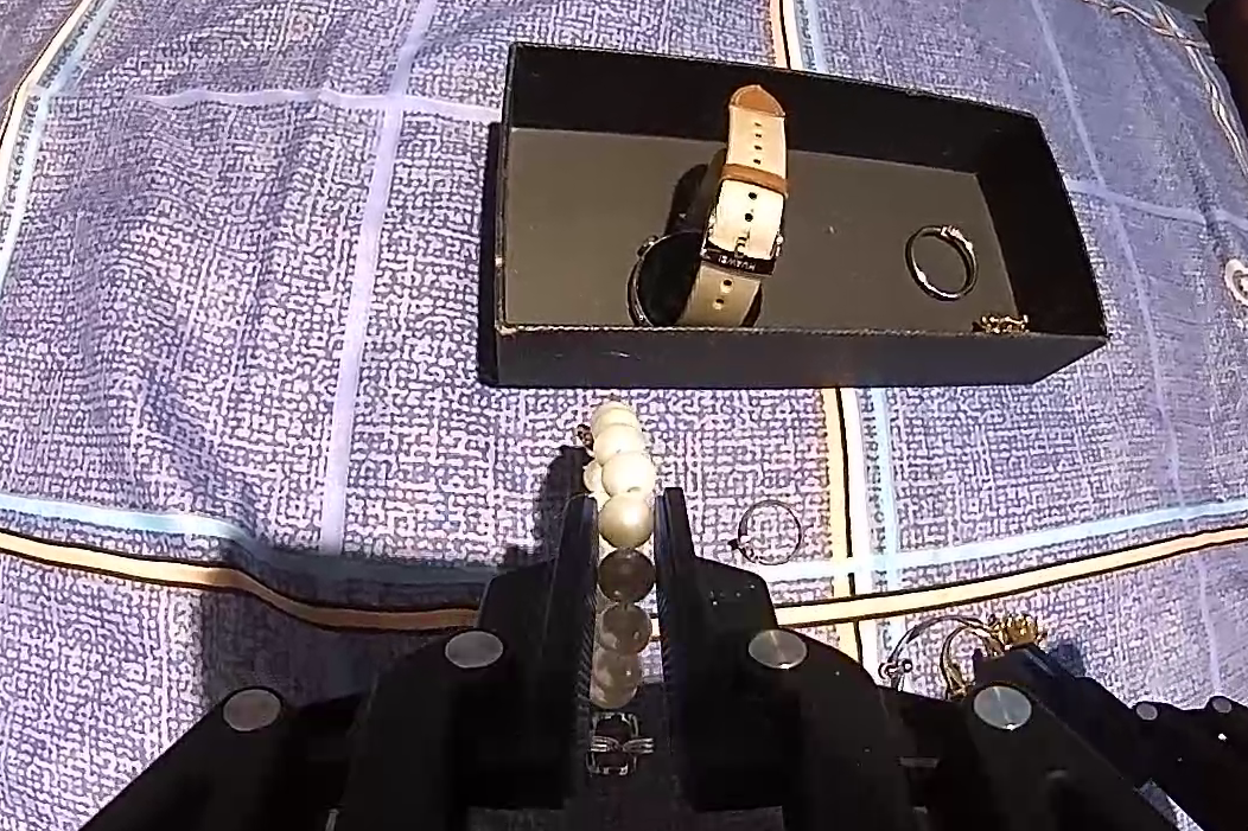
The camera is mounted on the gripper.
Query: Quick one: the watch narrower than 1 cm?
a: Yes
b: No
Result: b
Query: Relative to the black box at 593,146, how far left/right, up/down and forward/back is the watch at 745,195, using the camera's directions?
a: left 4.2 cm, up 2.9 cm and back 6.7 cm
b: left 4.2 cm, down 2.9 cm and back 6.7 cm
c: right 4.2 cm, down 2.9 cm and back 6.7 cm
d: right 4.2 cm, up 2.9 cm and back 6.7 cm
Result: c
